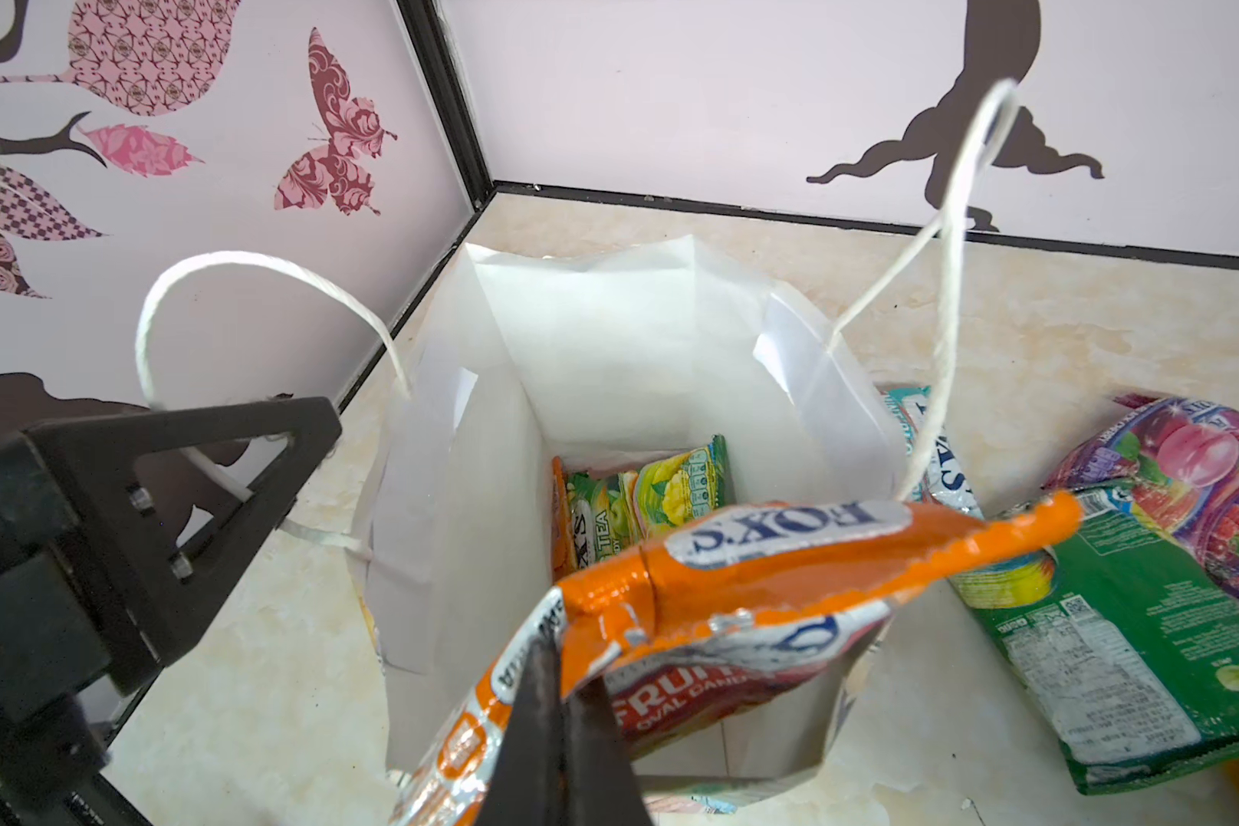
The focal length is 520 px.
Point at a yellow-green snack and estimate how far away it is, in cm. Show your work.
Location: (681, 491)
Opposite edges: (633, 508), (728, 467)
Span in pixels = sqrt((728 - 633)**2 + (508 - 467)**2) = 103 px
Physical span ~ 6.7 cm
Depth = focal length * physical span / span in pixels = 520 * 6.7 / 103 = 33.8 cm
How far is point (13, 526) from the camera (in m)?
0.108
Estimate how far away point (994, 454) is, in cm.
40.7
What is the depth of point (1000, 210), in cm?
54.2
